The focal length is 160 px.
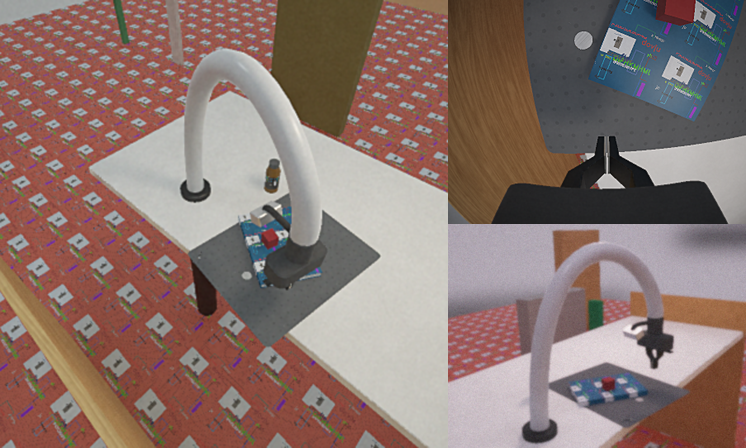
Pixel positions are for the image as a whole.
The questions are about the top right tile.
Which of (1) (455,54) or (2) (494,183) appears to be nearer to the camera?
(1) (455,54)

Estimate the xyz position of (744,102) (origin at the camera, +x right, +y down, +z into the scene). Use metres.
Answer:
(0.243, -0.015, 0.180)

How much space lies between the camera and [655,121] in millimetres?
207

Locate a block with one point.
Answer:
(676,6)

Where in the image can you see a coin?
(583, 40)

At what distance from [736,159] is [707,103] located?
0.174 meters

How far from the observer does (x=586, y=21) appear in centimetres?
16.5

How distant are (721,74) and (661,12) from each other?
0.131m

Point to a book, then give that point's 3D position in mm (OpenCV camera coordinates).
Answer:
[666,48], at (75, -71, 153)

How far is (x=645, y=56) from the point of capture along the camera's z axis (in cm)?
16.0

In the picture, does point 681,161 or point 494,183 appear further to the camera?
point 494,183

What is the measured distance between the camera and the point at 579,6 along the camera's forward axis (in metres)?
0.158

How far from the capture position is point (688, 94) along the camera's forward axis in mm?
171

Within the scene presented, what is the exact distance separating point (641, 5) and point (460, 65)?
19.22 inches

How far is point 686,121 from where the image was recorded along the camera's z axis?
20.3 centimetres

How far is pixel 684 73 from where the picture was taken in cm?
16.2

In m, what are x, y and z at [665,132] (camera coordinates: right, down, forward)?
(0.099, 0.030, 0.213)

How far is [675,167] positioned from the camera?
23.9 centimetres

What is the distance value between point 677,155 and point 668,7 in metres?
0.214

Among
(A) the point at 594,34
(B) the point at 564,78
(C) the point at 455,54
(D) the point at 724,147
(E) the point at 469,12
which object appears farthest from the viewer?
(E) the point at 469,12
